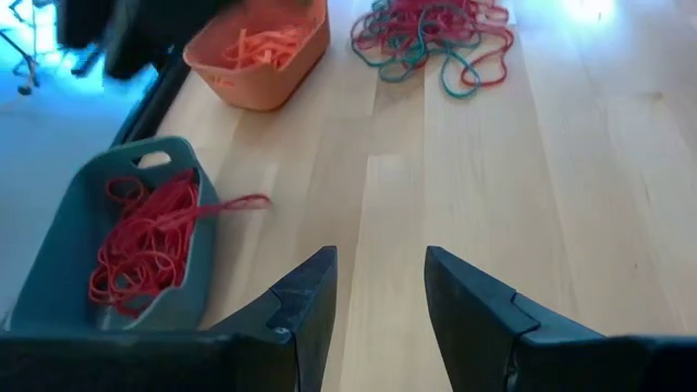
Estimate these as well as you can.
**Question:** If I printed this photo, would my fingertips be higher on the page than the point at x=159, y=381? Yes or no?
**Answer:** yes

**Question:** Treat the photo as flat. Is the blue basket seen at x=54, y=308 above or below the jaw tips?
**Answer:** below

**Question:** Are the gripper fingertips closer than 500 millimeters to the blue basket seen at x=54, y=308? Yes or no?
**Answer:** yes

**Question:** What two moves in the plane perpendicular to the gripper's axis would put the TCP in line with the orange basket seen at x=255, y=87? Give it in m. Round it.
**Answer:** left: 0.11 meters; up: 0.04 meters

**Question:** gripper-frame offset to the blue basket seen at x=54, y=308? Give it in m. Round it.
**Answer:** left: 0.21 meters; down: 0.10 meters; forward: 0.10 meters

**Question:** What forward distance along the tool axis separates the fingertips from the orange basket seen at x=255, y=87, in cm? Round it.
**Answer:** approx. 26 centimeters

